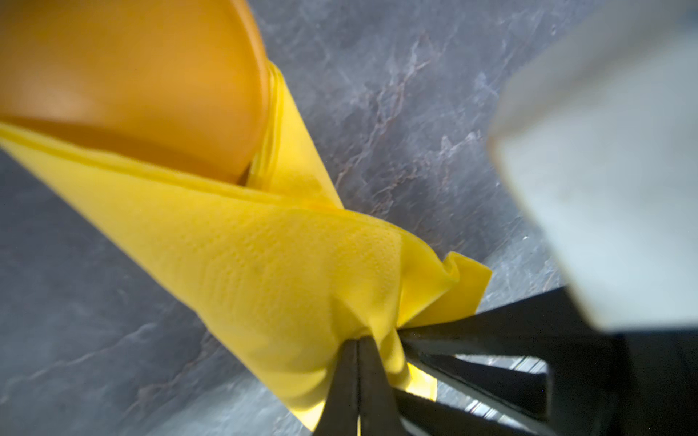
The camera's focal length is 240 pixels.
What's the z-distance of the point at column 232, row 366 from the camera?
8.6 cm.
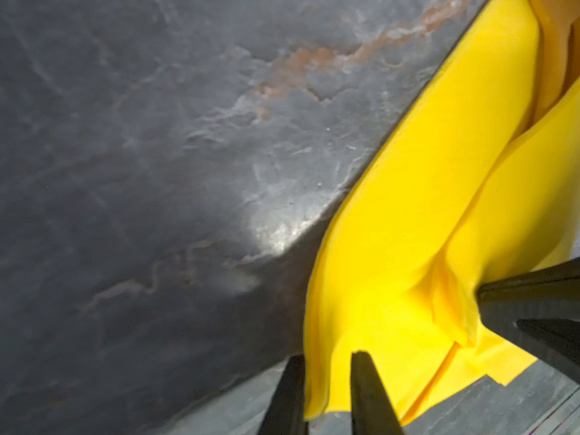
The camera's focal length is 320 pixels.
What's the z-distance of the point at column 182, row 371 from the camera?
9.4 cm.
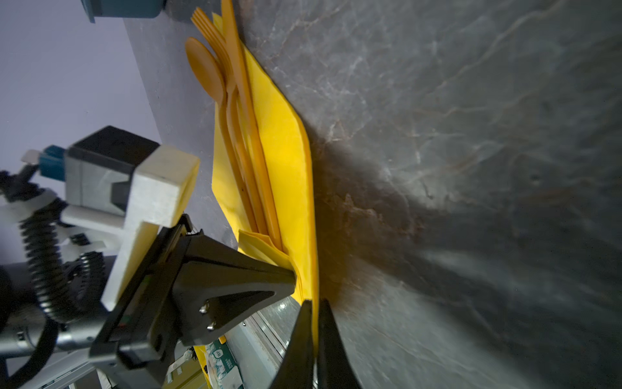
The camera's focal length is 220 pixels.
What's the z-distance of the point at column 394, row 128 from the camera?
8.0 cm.
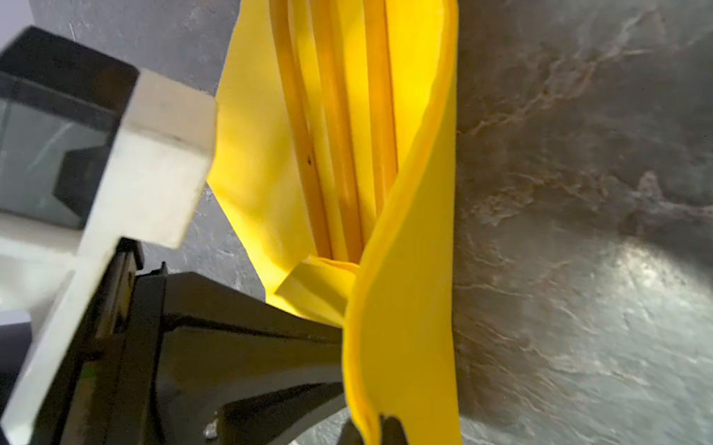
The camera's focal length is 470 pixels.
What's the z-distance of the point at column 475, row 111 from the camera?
13.2 cm.
